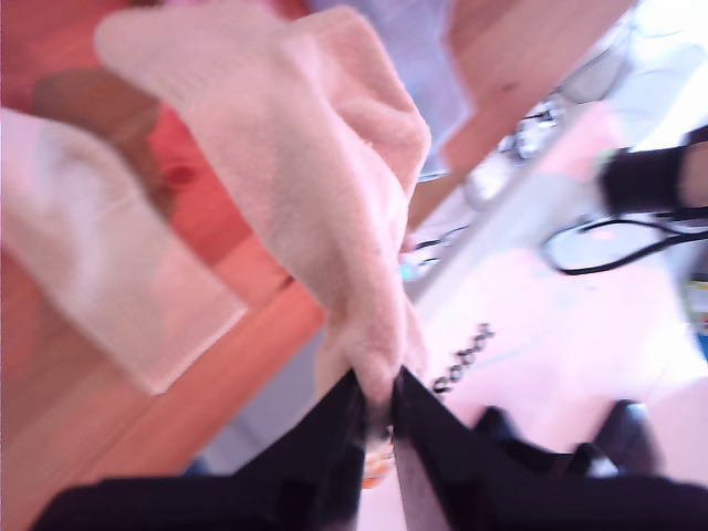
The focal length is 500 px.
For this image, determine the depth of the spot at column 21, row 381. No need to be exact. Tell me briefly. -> Somewhere near 0.26 metres.
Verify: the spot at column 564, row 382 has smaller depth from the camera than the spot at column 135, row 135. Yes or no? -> No.
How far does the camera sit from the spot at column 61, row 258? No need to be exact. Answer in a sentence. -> Its depth is about 0.26 metres.
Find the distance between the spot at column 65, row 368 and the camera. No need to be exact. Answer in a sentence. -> That's 0.27 metres.
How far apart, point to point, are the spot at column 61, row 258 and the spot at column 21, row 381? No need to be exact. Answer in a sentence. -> It comes to 0.07 metres.
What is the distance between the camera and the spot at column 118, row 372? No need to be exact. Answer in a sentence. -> I'd estimate 0.28 metres.
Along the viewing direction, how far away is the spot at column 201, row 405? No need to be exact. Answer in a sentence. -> I'd say 0.31 metres.
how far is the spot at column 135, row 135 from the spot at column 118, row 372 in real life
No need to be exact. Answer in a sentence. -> They're about 0.13 metres apart.
